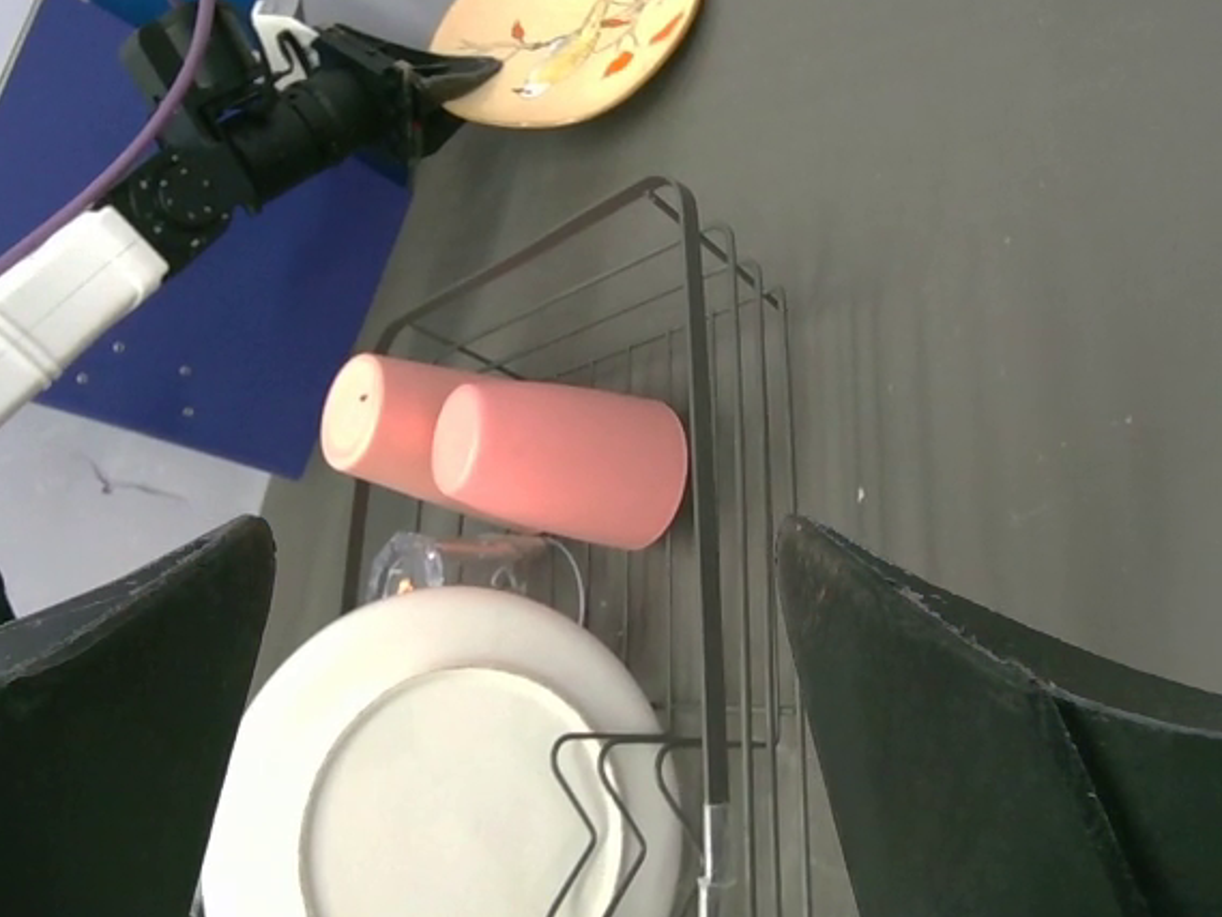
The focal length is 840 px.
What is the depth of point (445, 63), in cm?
59.6
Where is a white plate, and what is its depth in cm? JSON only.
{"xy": [396, 799], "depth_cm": 33.5}
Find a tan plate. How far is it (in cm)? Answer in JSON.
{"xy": [580, 16], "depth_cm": 61.6}
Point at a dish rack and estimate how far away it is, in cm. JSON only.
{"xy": [714, 656], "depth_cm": 27.3}
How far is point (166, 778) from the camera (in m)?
0.105
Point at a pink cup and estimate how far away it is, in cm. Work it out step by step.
Pixel: (576, 462)
Edge pixels: (545, 531), (574, 388)
Size in the image = √((574 − 545)² + (531 − 388)²) = 146 px
Actual size ≈ 6.8 cm
Distance from the camera = focal length × actual size / size in the image = 840 × 6.8 / 146 = 39.1 cm
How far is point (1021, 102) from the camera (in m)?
0.386
